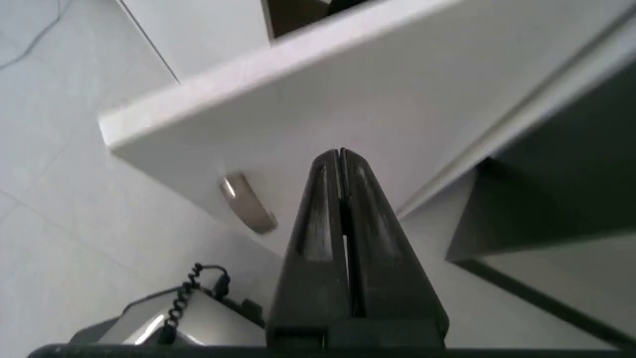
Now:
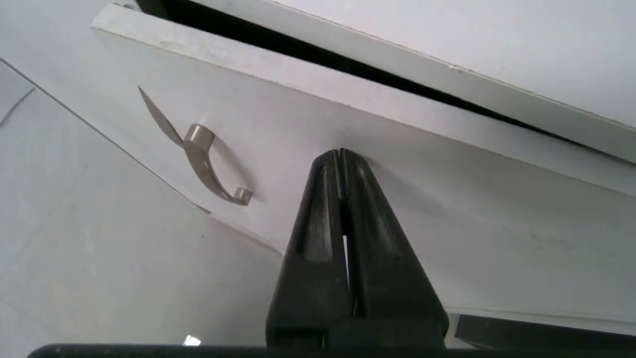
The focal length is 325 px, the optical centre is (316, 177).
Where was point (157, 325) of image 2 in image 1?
[169, 237]
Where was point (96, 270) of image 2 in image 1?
[114, 188]
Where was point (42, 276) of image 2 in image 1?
[64, 191]
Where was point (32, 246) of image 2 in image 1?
[55, 164]
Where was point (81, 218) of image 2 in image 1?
[101, 141]
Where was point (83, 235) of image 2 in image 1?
[102, 156]
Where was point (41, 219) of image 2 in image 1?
[63, 140]
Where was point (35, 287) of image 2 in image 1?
[58, 200]
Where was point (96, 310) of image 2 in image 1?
[114, 222]
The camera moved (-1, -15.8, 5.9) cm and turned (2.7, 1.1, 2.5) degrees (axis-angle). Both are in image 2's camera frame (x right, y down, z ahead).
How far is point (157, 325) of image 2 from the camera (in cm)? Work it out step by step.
Match in image 1: (169, 237)
Lens distortion: small
Without the rotation = (169, 237) rotated by (-2.7, -1.1, -2.5) degrees = (163, 260)
Disparity in y = 260 - 325 = -65 px
Pixels from centre = 260 - 177 = 83 px
Depth = (focal length * move down - pixels from centre * move ahead) / disparity = (325 * (-15.8) - 83 * 5.9) / (-65) = (-5135 - 489.7) / (-65) = -5624.7 / (-65) = 86.5 cm
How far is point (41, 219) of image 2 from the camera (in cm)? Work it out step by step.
Match in image 1: (63, 140)
Lens distortion: small
Without the rotation = (63, 140) rotated by (-2.7, -1.1, -2.5) degrees = (53, 166)
Disparity in y = 166 - 219 = -53 px
Pixels from centre = 166 - 177 = -11 px
Depth = (focal length * move down - pixels from centre * move ahead) / disparity = (325 * (-15.8) - (-11) * 5.9) / (-53) = (-5135 - (-64.9)) / (-53) = -5070.1 / (-53) = 95.7 cm
